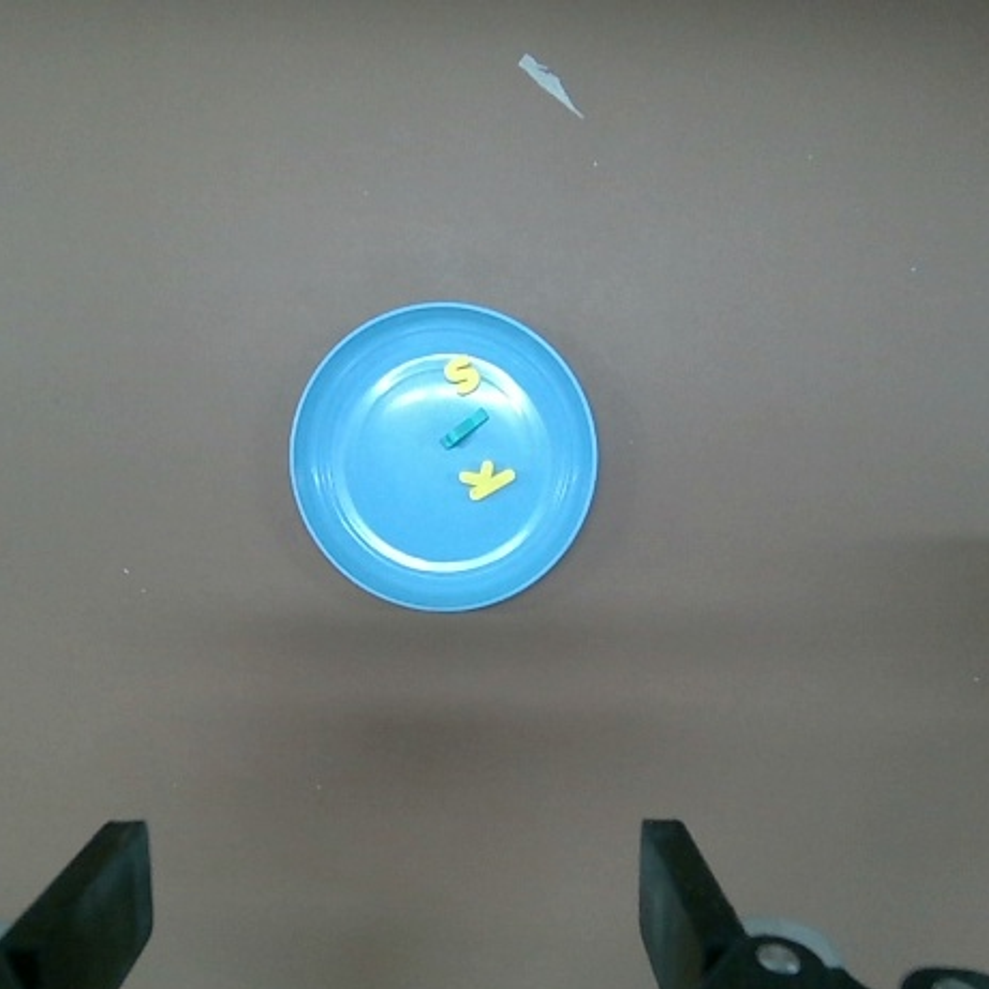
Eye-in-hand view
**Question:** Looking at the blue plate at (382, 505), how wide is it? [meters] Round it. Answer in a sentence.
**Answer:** The physical width of the blue plate at (382, 505) comes out to 0.20 meters.

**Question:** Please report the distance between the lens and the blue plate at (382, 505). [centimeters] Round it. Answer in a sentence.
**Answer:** Relative to the camera, the blue plate at (382, 505) sits at a depth of 55 centimeters.

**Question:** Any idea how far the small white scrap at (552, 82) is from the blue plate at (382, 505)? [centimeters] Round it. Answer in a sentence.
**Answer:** The distance from the small white scrap at (552, 82) to the blue plate at (382, 505) is 29 centimeters.

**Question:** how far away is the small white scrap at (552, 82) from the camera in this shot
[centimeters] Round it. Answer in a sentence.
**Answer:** In this image, the depth of the small white scrap at (552, 82) is roughly 53 centimeters.

